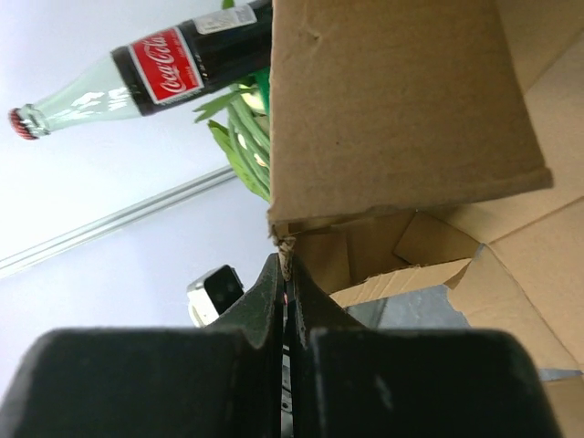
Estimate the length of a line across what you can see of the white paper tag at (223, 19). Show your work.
True size ~ 5.1 cm
Endpoints: (197, 26), (253, 13)
Size in the image = sqrt((253 - 197)**2 + (26 - 13)**2) = 57 px
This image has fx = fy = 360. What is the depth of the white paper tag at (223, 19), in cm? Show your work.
Depth = focal length * true size / size in the image = 360 * 5.1 / 57 = 32.2 cm
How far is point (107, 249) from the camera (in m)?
0.844
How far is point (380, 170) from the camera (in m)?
0.084
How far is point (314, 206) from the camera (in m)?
0.084
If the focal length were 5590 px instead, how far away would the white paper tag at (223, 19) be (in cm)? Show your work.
Depth = focal length * true size / size in the image = 5590 * 5.1 / 57 = 500.2 cm
